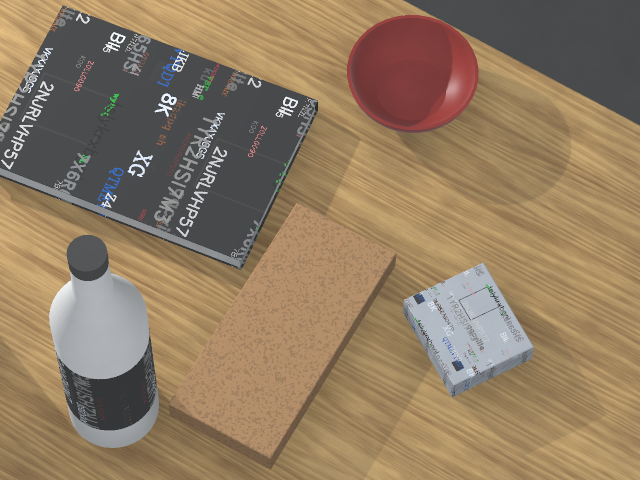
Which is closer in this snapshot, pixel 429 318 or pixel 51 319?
pixel 51 319

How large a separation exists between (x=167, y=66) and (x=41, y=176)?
0.502ft

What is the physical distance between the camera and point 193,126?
2265mm

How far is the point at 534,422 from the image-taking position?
2168 millimetres

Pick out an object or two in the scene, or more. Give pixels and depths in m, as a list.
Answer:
- bowl [412,73]: 2.307 m
- box [467,329]: 2.175 m

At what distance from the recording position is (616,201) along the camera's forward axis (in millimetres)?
2258

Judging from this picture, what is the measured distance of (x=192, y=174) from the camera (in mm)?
2245

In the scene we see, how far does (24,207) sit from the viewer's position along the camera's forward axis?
2.25 meters

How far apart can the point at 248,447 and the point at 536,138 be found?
39.4 centimetres

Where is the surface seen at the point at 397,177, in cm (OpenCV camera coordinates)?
(6.8, -5.5, 226.7)

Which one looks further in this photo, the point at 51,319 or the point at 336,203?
the point at 336,203

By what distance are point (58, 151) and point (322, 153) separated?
232 millimetres

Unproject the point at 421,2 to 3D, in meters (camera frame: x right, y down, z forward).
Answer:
(0.125, -0.293, 3.184)

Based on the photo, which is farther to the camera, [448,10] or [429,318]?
[448,10]

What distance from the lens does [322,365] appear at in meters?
2.16

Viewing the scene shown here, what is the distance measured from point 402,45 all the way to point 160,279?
31.0cm

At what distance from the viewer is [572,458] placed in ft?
7.07

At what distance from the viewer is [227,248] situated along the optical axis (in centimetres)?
221.4
